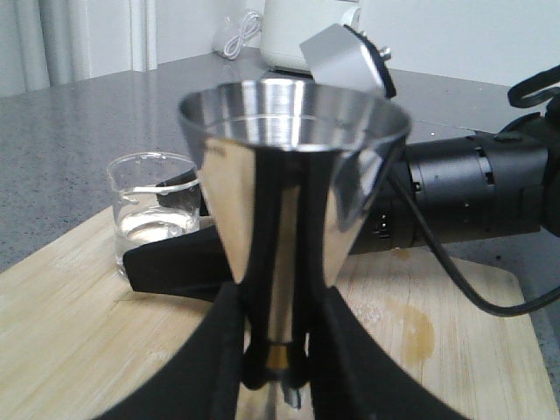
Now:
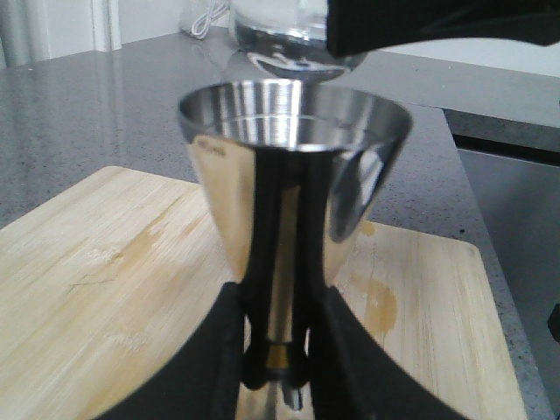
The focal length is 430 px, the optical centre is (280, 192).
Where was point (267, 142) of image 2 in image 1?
moved
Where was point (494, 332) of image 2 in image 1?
[535, 365]
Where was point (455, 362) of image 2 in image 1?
[496, 394]
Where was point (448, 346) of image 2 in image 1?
[488, 378]
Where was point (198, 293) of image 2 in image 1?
hidden
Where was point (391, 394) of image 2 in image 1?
on the gripper
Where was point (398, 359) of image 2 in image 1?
[437, 388]
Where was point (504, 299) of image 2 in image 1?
[544, 330]
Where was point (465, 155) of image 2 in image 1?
hidden
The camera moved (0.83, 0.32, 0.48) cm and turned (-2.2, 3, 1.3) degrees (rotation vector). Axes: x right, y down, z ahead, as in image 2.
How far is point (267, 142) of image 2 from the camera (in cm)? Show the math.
Same point in image 1: it moved, so can't triangulate
Depth ≈ 11.4 cm
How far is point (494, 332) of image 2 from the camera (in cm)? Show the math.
Same point in image 1: (535, 365)
Lens distortion: small
Without the rotation = (535, 365) rotated by (2.2, -3, -1.3) degrees = (506, 336)
Shift in x = 506 - 494 = 12 px
Pixels from centre = 506 - 280 = 226 px
Depth = (focal length * move right - pixels from centre * move ahead) / shift = (430 * 0.83 - 226 * 0.48) / 12 = (356.9 - 108.48) / 12 = 248.42 / 12 = 20.7 cm
